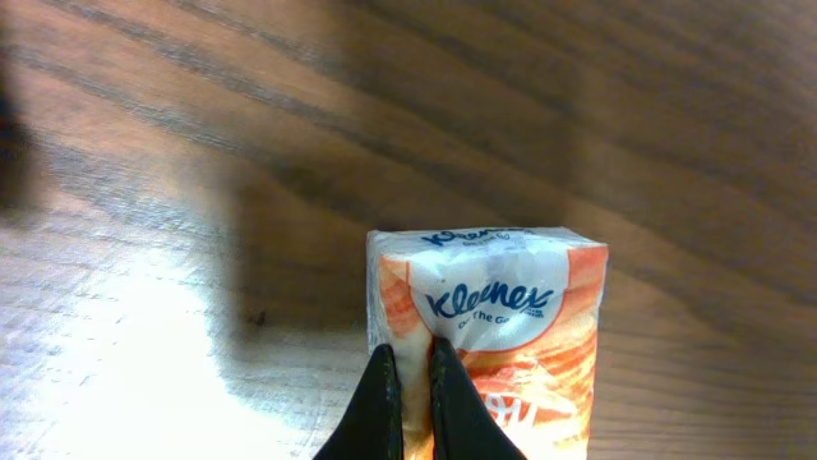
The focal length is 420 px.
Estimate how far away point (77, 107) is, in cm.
8.3
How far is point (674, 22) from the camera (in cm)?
11.7
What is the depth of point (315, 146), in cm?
9.7
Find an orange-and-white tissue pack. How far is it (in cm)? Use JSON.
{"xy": [492, 288], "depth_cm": 10.0}
